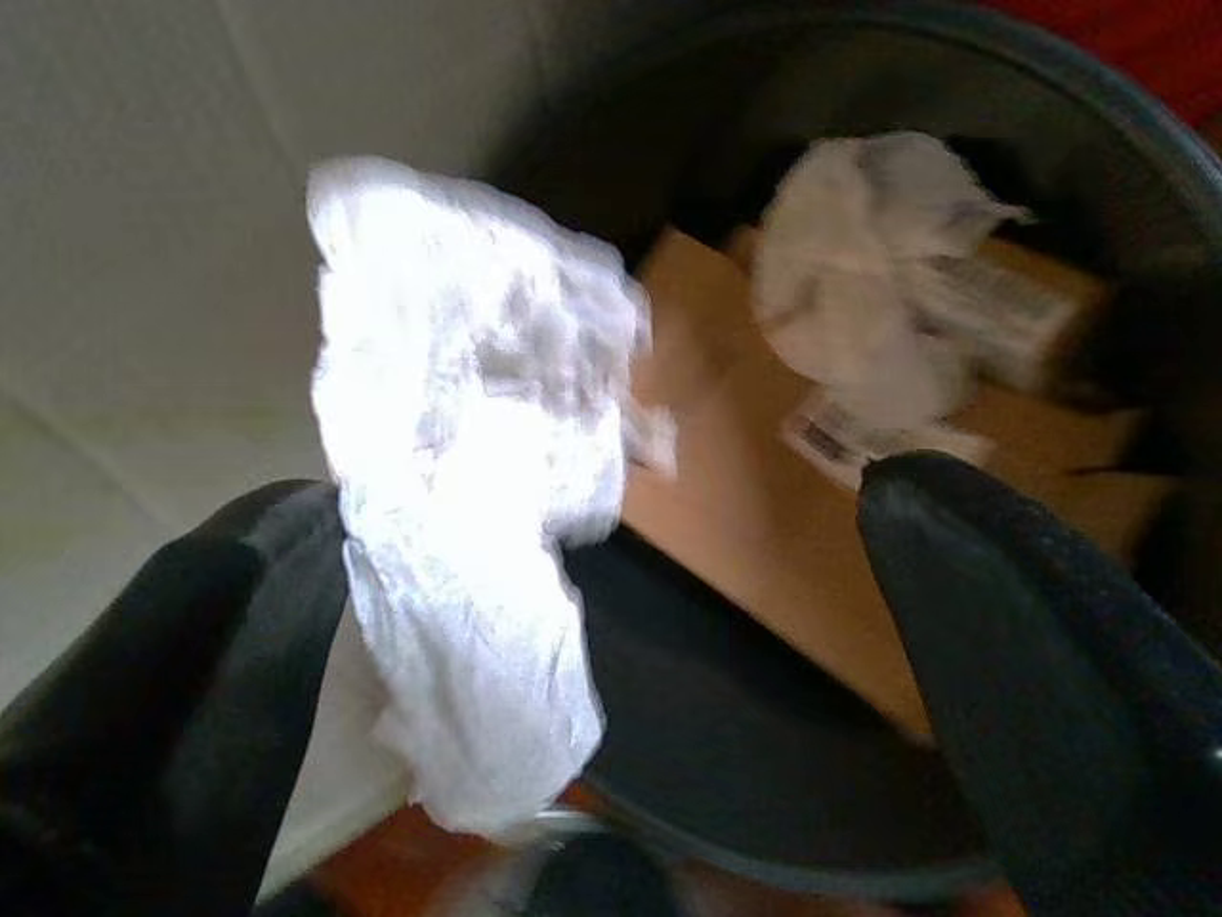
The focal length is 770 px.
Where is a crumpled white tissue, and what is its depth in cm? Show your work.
Position in the image: (879, 304)
Edges: (835, 397), (920, 133)
Apparent size = √((920 - 835)² + (397 - 133)²) = 277 px
Real size ≈ 10.0 cm
Distance = focal length × real size / apparent size = 770 × 10.0 / 277 = 27.8 cm
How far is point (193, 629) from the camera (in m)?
0.066
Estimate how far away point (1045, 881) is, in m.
0.070
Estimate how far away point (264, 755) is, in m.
0.076
